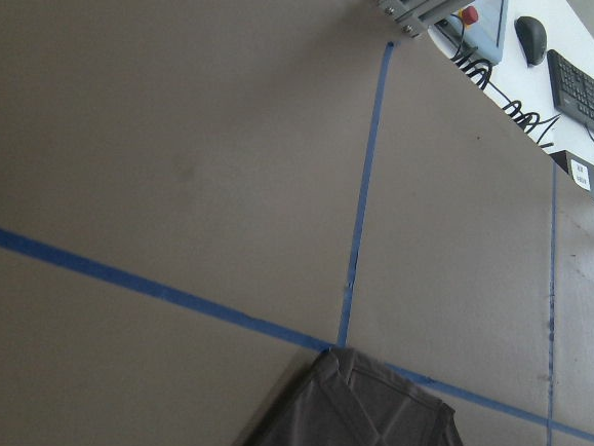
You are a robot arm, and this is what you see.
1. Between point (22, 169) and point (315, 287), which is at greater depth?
point (315, 287)
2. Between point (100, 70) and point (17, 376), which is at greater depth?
point (100, 70)
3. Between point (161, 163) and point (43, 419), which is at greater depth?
point (161, 163)
